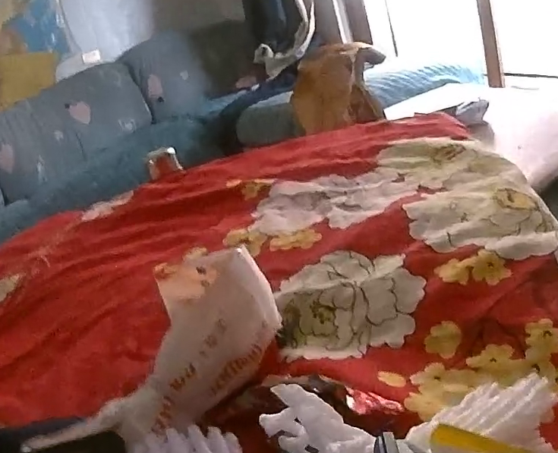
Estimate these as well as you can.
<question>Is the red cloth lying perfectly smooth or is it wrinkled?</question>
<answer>wrinkled</answer>
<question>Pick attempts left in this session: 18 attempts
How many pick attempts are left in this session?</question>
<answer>18 attempts</answer>
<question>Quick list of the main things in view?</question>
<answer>red floral cloth, white printed bag, blue sofa, brown bag, small can, white foam netting</answer>
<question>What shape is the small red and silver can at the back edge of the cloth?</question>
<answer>cylindrical</answer>
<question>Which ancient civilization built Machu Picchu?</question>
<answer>the Inca</answer>
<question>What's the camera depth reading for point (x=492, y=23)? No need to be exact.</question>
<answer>2.0 metres</answer>
